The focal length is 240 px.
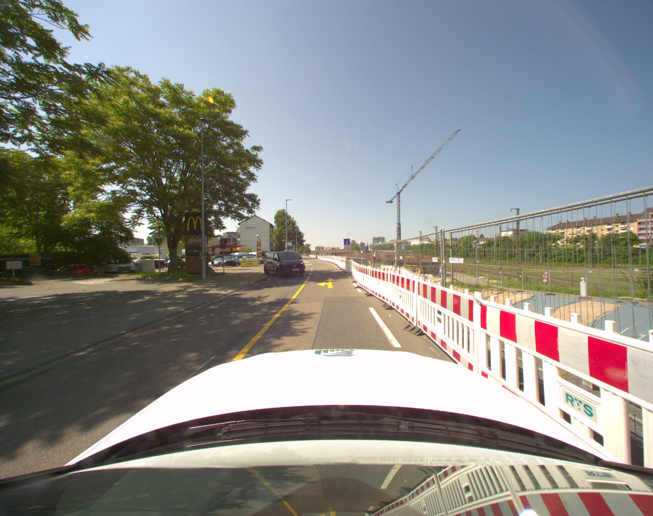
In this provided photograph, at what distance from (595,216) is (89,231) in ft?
97.3

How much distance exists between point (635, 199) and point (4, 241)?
38.5 metres

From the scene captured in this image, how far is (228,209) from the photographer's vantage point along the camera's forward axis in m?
20.2

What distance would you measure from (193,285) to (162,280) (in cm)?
358

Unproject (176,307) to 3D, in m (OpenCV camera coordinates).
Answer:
(-4.97, 1.61, 7.85)

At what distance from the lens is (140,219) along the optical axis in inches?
644

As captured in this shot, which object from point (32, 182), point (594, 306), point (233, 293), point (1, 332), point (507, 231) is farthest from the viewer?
point (594, 306)

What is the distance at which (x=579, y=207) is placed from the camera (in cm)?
232

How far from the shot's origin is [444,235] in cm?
470

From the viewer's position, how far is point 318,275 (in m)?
18.7

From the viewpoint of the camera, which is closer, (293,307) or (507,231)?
(507,231)

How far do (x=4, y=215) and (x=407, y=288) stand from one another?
29.0m

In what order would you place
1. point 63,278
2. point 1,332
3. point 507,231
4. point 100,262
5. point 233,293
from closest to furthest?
point 507,231
point 1,332
point 233,293
point 63,278
point 100,262

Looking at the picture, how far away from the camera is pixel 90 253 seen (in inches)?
744

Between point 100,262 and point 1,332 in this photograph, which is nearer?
point 1,332

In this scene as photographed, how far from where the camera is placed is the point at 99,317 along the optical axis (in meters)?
6.47

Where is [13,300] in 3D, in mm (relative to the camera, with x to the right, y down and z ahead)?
(-11685, 1597, 8992)

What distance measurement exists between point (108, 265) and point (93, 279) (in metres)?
4.72

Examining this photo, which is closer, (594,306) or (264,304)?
(264,304)

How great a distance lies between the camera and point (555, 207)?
2296 mm

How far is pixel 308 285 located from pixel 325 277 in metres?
3.95

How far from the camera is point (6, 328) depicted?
545cm

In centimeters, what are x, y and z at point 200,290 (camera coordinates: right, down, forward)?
(-601, 155, 1129)
